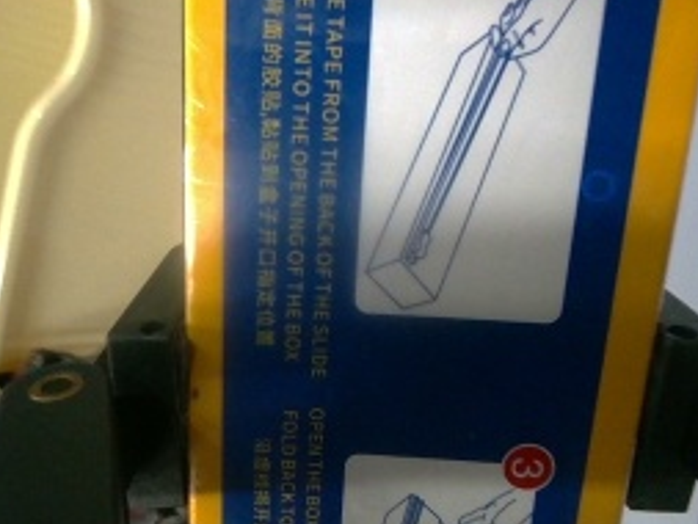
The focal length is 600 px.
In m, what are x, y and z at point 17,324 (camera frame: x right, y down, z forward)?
(-0.154, 0.029, 0.272)

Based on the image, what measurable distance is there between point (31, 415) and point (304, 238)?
0.04 meters

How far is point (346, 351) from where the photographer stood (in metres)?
0.07

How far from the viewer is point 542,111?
0.07 m

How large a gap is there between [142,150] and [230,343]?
249mm

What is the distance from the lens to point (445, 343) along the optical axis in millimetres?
74

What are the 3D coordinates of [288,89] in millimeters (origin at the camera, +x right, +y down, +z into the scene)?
(-7, -19, 67)

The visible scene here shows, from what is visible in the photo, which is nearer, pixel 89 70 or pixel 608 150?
pixel 608 150

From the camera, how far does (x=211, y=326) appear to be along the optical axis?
0.240ft

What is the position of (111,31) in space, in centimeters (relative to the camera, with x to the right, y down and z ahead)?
(-10.8, -10.5, 26.5)

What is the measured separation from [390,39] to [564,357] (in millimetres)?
43

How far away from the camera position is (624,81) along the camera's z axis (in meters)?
0.07

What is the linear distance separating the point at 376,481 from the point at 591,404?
29mm

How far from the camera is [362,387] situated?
0.247ft

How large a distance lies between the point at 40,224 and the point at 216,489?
0.23 m

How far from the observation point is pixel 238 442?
0.08m

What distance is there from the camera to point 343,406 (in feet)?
0.25

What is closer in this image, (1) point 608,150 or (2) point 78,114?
(1) point 608,150

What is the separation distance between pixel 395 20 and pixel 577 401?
0.05 metres

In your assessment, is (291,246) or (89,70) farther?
(89,70)

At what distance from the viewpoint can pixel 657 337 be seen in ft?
0.25
